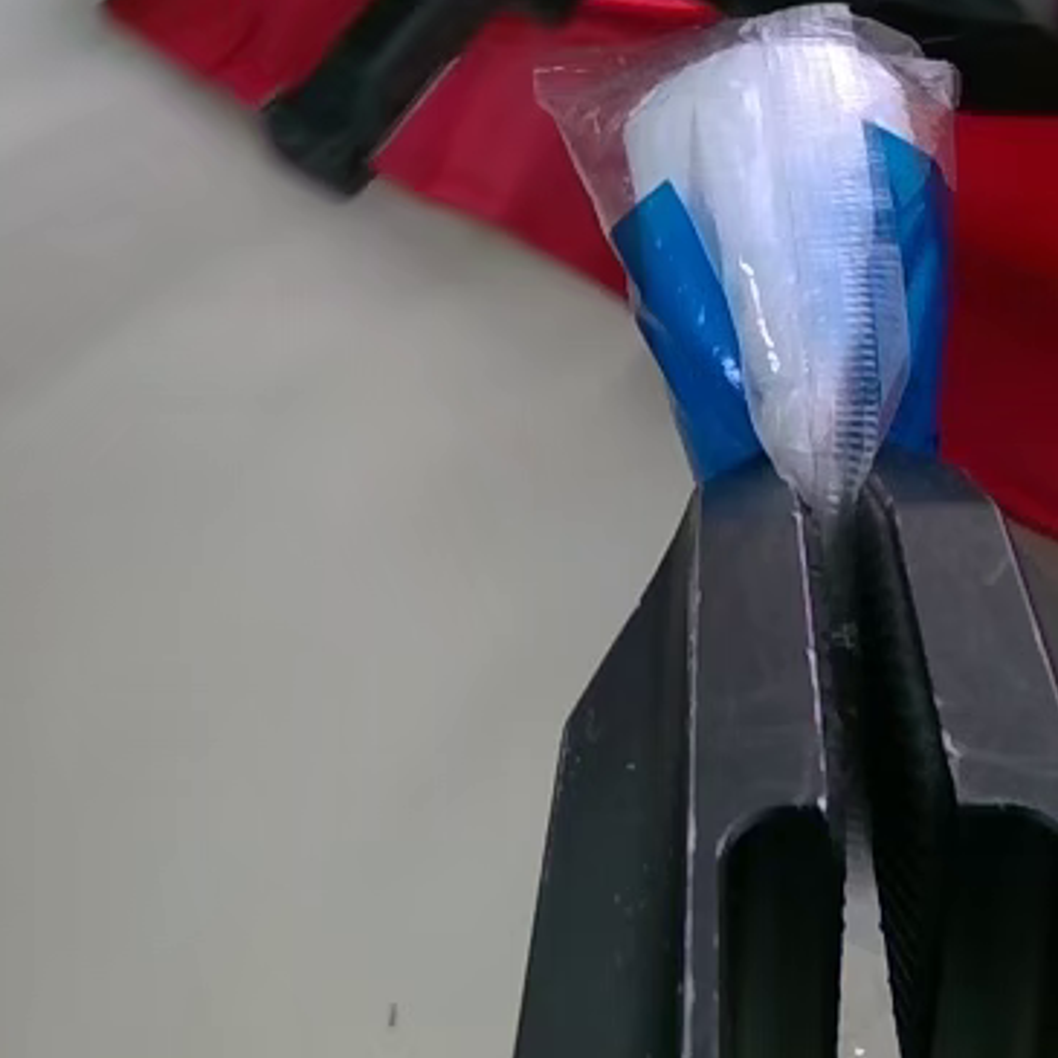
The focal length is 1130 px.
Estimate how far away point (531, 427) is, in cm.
18.4
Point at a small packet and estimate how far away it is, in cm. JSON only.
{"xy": [786, 221], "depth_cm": 9.7}
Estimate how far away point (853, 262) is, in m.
0.10
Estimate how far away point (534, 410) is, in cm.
18.6
